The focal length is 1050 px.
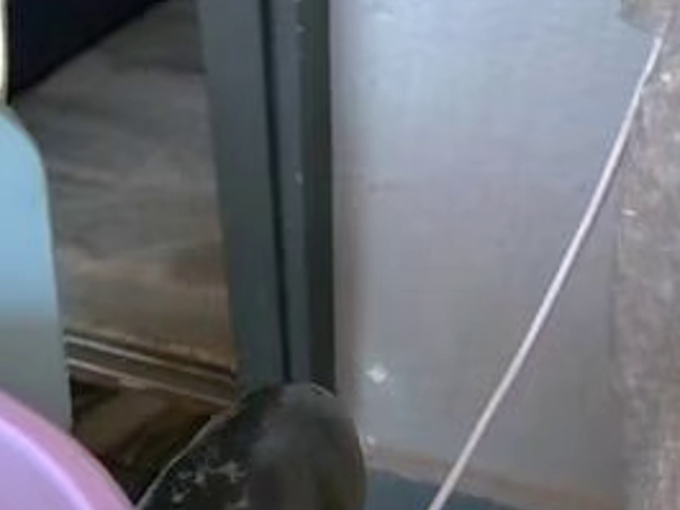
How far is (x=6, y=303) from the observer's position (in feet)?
1.60

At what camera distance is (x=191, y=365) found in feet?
3.93

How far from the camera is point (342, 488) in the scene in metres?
0.10

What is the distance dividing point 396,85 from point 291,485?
77.5cm

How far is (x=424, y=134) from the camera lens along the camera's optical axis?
2.778 ft

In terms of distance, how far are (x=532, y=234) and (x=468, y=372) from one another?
0.501 feet

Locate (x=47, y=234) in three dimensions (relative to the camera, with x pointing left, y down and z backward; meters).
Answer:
(0.126, -0.008, -0.486)

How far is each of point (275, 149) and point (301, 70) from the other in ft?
0.23

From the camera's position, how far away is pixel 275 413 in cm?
9.0

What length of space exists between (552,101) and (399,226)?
17.5cm

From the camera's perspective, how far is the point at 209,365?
1.20 meters

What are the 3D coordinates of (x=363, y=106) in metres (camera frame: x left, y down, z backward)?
(-0.021, -0.117, -0.855)

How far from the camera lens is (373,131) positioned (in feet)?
2.83

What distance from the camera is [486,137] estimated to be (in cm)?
82.8

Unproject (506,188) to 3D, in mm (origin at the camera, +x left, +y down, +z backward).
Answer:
(-135, -53, -840)

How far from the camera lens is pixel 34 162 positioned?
1.553 feet
